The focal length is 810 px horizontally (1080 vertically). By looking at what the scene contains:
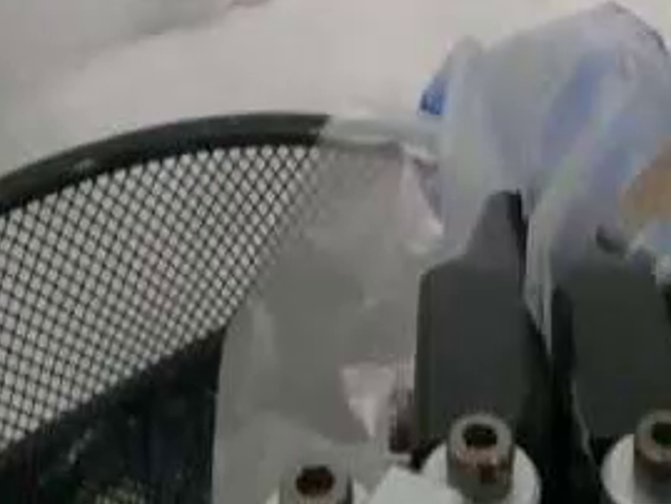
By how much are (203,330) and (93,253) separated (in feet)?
0.272

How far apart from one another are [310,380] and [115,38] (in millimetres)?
224

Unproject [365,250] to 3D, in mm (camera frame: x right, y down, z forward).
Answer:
(9, 0, 211)

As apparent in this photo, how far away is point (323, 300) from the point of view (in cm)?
21.8

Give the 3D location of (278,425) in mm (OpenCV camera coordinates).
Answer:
(-15, 36, 229)

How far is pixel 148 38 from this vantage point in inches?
16.02

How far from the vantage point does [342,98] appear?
0.488m

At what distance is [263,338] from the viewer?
0.760 ft

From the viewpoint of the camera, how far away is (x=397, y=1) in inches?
18.89

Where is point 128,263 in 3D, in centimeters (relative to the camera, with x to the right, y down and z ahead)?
(-10.8, 0.4, 45.3)

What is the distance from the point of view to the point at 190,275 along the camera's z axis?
478mm

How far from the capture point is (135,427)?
485 millimetres

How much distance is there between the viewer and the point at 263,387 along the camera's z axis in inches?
9.19

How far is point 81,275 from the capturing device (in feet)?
1.446
